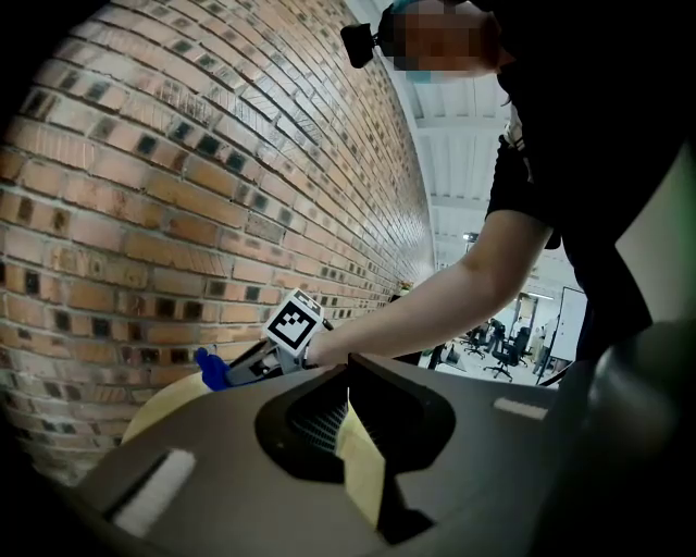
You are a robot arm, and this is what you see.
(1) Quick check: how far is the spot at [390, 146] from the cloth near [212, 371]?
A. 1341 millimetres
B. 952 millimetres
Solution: A
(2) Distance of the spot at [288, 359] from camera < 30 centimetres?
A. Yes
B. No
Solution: A
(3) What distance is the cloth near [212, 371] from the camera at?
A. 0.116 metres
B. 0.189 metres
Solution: B
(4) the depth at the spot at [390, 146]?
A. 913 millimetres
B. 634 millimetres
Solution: A
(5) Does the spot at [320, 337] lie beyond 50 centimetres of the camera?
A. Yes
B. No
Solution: B
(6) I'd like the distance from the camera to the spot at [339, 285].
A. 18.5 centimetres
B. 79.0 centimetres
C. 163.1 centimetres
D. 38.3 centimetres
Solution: B
